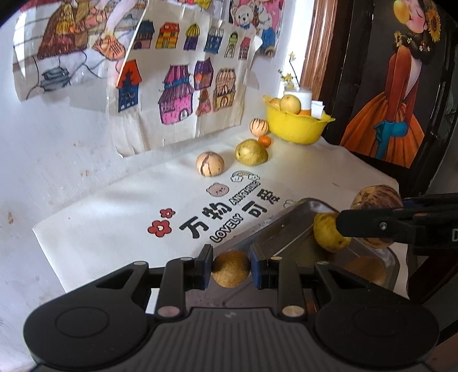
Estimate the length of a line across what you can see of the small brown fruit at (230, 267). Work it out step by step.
Real size ≈ 2.5 cm
Edges: (230, 250), (230, 288)
Size in pixels = 288 - 250 = 38 px
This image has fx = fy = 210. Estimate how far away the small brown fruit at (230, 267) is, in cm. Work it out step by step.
Distance = focal length × real size / size in pixels = 210 × 2.5 / 38 = 13.8 cm
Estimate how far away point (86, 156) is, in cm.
26.5
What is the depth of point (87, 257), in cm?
20.7
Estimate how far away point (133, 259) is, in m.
0.223
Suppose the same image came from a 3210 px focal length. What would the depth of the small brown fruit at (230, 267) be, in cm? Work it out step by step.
Distance = focal length × real size / size in pixels = 3210 × 2.5 / 38 = 211.2 cm
